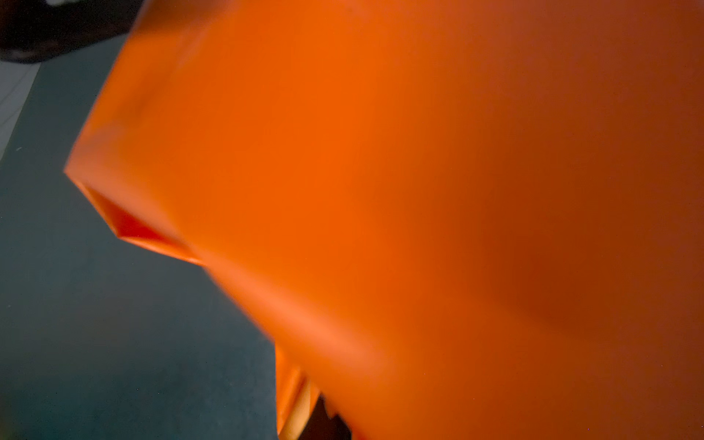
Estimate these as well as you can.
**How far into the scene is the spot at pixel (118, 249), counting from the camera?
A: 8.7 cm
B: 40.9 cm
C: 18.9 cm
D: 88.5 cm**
C

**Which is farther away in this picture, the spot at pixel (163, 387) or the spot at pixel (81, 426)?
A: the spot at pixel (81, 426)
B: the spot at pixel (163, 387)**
A

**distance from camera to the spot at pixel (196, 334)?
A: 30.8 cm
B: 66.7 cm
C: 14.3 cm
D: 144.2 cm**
C

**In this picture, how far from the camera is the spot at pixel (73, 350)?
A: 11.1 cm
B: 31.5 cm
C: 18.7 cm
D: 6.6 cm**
C

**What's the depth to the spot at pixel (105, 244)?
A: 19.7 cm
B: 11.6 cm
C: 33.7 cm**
A

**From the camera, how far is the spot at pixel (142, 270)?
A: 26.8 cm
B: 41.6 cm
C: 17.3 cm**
C

